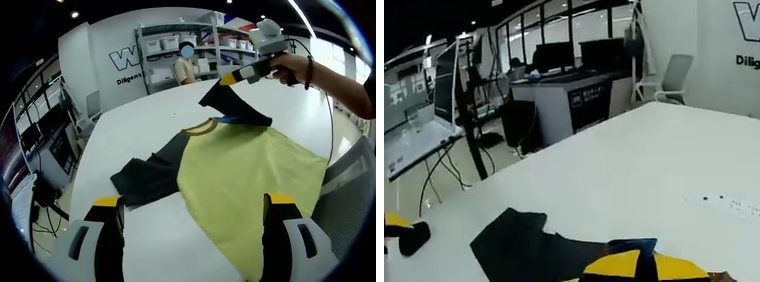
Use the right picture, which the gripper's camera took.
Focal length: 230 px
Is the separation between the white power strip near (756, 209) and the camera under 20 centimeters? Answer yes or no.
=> no
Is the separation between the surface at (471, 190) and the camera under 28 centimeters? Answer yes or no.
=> no
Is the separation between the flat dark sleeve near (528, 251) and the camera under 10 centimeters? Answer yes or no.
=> no
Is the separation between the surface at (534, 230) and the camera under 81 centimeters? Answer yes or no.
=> yes
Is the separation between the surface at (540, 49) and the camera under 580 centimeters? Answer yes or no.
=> yes
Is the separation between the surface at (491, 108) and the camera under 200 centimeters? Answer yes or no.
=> no
